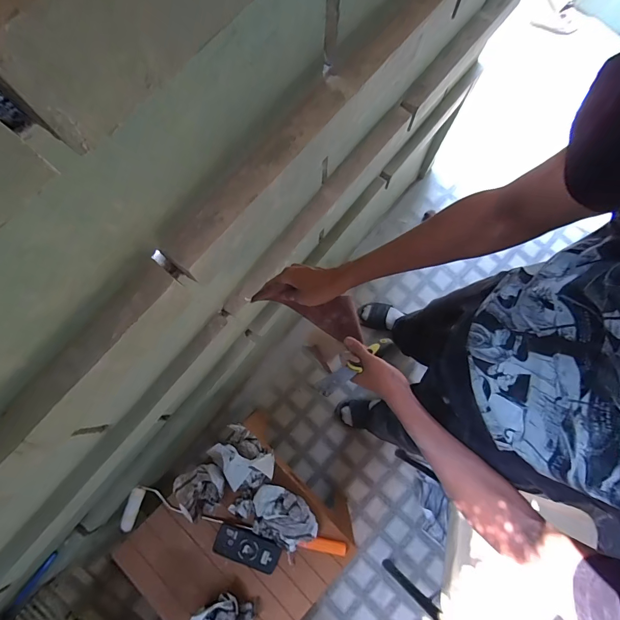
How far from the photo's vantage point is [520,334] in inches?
16.34

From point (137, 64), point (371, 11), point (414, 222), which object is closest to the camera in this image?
point (137, 64)

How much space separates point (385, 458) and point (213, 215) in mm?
1286

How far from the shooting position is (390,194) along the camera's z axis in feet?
5.223

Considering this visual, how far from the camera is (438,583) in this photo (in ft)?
4.276

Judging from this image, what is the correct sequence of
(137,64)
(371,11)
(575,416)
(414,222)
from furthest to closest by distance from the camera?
(414,222)
(371,11)
(575,416)
(137,64)

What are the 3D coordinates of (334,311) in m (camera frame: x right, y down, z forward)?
(0.044, 0.002, 0.636)

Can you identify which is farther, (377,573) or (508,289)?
(377,573)

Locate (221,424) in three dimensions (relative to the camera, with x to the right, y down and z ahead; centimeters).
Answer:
(-36.9, 47.6, 147.6)

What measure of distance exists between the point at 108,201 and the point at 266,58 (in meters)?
0.218

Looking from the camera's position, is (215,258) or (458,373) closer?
(215,258)

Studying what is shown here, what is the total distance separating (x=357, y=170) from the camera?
784 millimetres

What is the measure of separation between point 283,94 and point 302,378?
1.206 metres

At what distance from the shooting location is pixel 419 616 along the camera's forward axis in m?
1.290

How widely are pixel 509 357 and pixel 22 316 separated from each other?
516 millimetres

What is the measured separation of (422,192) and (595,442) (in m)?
1.547

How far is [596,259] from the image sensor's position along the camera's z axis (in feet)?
1.018

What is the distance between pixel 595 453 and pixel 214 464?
2.907ft

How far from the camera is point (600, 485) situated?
26.5cm

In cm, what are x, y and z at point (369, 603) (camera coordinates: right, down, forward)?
(21.9, 108.2, 131.1)

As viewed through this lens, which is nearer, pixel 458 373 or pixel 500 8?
pixel 458 373

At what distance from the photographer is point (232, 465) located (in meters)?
0.905

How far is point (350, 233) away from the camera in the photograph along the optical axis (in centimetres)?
166.2
